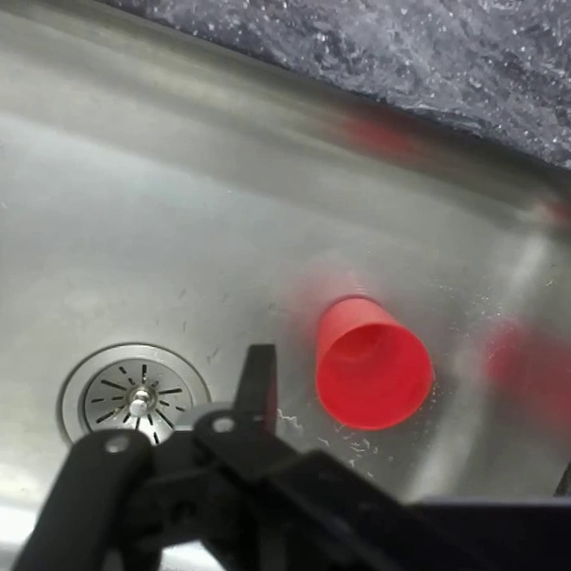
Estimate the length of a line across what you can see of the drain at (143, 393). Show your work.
Physical span ~ 11.2 cm
Edges: (62, 390), (207, 396)
Span in the image = sqrt((207 - 62)**2 + (396 - 390)**2) = 145 px
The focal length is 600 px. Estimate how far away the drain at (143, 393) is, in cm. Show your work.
Depth = focal length * physical span / span in the image = 600 * 11.2 / 145 = 46.3 cm
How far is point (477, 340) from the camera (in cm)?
49.2
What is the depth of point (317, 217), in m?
0.449
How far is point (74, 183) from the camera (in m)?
0.420
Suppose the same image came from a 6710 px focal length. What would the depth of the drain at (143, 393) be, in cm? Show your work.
Depth = focal length * physical span / span in the image = 6710 * 11.2 / 145 = 518.3 cm
